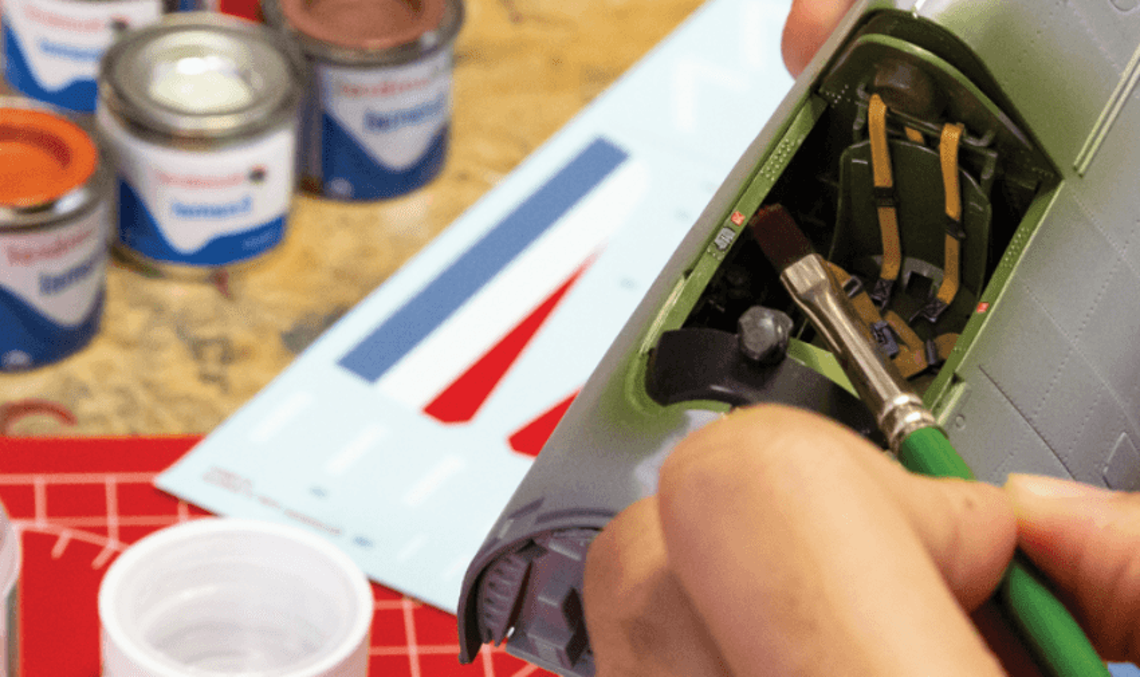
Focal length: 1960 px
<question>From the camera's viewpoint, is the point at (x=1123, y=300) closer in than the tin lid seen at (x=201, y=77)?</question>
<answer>yes</answer>
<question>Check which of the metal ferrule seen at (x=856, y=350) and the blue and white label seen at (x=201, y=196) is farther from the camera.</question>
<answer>the blue and white label</answer>
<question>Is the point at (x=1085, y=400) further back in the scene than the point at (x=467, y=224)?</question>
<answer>no</answer>
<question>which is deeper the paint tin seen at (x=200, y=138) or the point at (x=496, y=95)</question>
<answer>the point at (x=496, y=95)</answer>
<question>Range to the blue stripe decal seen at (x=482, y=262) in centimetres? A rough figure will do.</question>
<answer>33 centimeters</answer>
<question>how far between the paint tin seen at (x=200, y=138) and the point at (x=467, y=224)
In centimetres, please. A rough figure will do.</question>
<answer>6 centimeters</answer>
